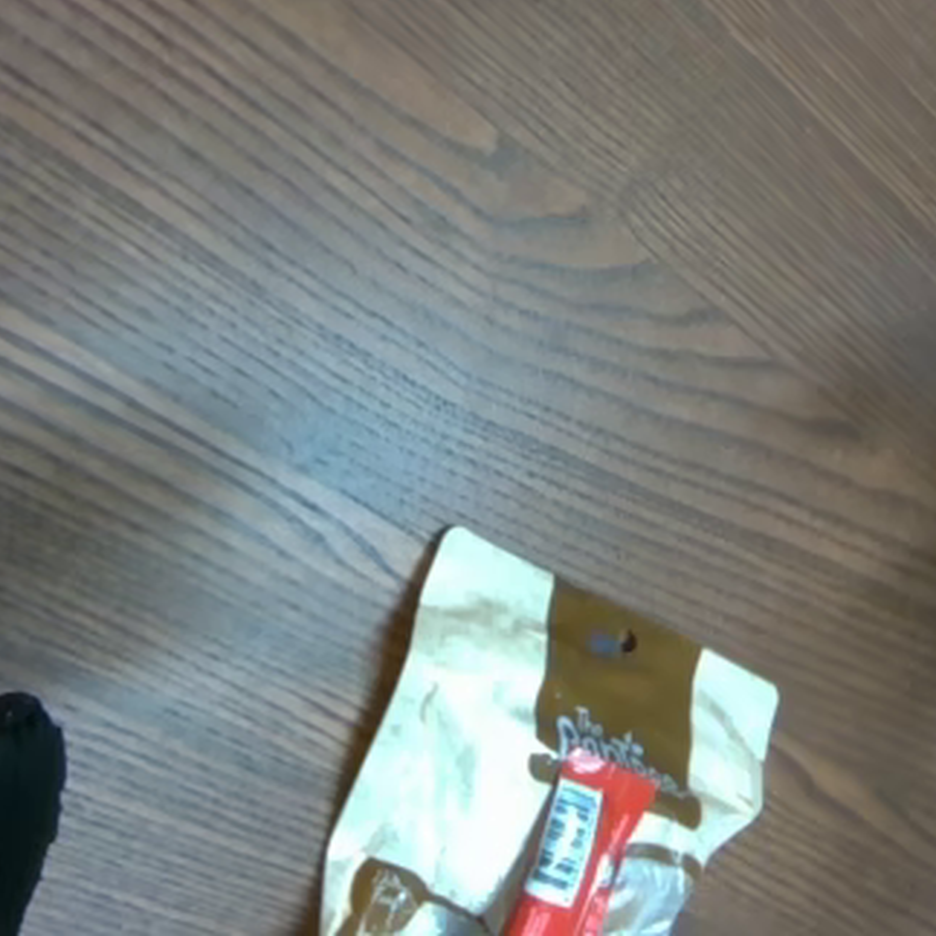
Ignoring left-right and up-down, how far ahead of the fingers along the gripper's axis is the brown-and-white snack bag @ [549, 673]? ~15.6 cm.
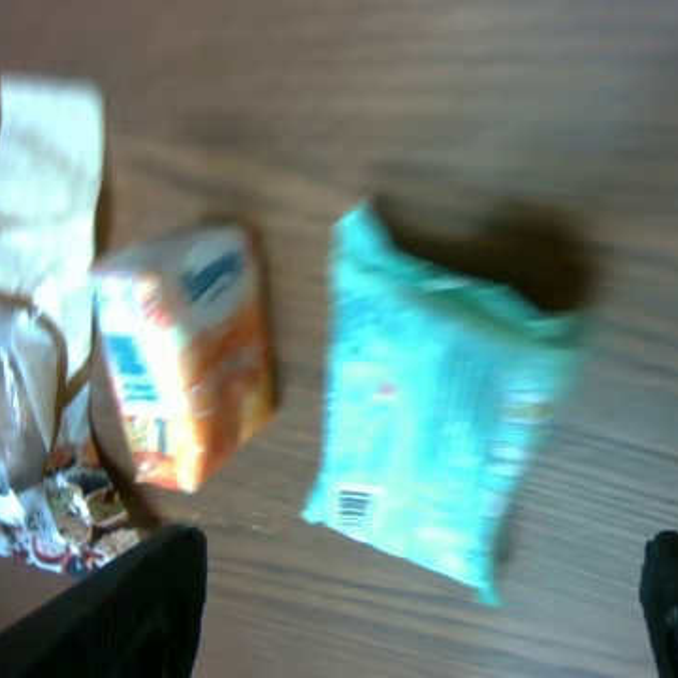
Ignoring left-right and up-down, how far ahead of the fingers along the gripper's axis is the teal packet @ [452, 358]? ~7.8 cm.
